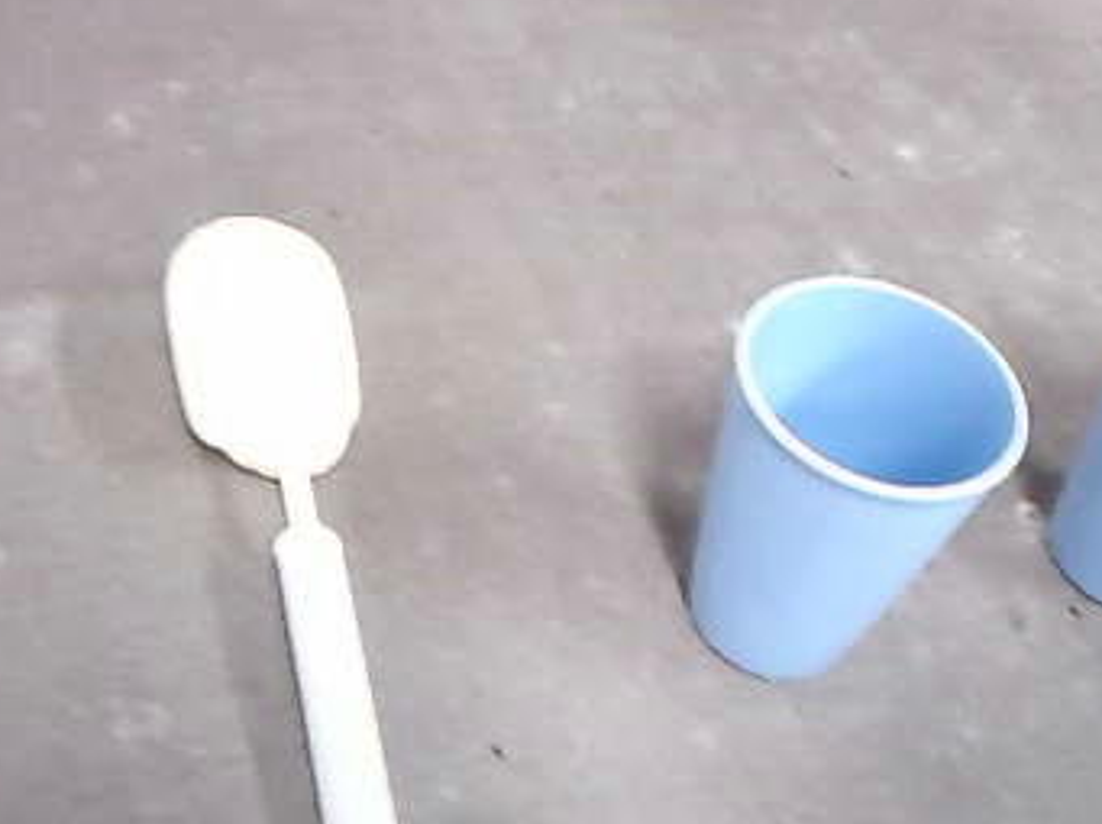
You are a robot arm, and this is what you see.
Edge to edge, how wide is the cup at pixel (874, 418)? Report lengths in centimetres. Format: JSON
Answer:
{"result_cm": 7.4}
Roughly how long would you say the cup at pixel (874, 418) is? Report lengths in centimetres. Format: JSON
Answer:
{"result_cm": 11.7}
